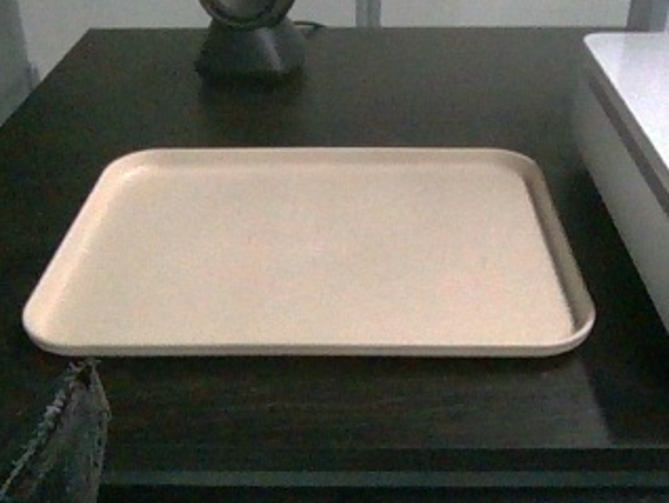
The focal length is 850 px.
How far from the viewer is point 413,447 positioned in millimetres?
383

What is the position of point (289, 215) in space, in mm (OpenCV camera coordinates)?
(-29, -24, 554)

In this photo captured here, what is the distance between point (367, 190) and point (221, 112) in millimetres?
180

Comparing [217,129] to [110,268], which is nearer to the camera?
[110,268]

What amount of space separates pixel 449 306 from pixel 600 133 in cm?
16.3

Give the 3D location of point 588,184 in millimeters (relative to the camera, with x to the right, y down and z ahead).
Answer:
(176, -47, 576)

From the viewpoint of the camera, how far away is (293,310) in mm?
467

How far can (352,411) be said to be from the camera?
403mm

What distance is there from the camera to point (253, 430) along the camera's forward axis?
397 mm

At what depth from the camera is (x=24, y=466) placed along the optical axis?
83 millimetres

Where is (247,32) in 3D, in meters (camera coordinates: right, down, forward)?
(-0.077, -0.195, 0.741)

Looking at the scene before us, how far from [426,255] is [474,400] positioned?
0.407ft

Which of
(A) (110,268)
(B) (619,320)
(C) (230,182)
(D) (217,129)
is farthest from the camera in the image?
(D) (217,129)

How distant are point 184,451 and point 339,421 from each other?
0.072 meters

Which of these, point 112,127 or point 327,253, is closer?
point 327,253

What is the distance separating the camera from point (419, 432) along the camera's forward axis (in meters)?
0.390

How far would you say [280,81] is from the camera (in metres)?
0.752

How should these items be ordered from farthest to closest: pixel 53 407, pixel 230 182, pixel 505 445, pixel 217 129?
pixel 217 129 > pixel 230 182 > pixel 505 445 > pixel 53 407

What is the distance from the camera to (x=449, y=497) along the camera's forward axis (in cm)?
38.4

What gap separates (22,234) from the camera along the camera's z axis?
54.8 centimetres

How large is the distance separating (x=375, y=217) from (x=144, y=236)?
0.148m

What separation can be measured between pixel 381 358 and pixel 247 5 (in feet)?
1.362

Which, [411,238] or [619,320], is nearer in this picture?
[619,320]
